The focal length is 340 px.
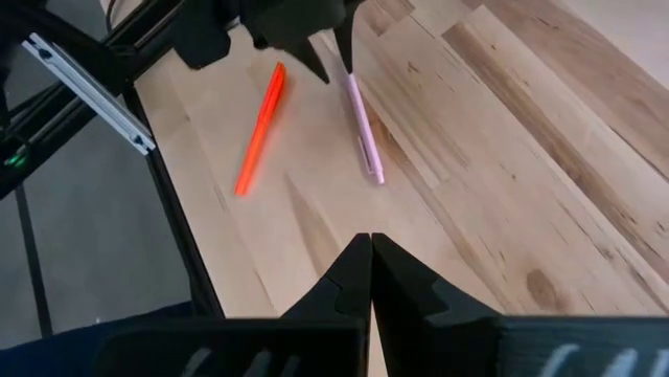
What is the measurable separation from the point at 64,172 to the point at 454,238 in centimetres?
219.5

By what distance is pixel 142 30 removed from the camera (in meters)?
0.434

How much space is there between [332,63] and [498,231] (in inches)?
8.76

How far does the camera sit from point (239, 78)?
38.1 centimetres

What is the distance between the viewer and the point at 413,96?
0.308m

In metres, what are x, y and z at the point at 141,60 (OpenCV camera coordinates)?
(-0.251, -0.163, 0.424)

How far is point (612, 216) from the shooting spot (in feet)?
0.788

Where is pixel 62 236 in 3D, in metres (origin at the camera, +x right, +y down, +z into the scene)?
(-1.411, 0.237, 1.701)

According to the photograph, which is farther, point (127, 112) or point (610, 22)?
point (127, 112)

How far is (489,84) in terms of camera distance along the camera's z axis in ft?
0.944

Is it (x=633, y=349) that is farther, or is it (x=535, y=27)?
(x=535, y=27)

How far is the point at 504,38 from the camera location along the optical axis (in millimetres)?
291

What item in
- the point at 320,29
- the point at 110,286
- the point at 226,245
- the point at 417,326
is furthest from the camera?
the point at 110,286

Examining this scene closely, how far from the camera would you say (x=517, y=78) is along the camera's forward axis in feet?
0.921

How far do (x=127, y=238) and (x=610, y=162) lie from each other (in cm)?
177.7

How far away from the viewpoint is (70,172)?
178.2cm

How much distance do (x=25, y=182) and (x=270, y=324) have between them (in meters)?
2.562
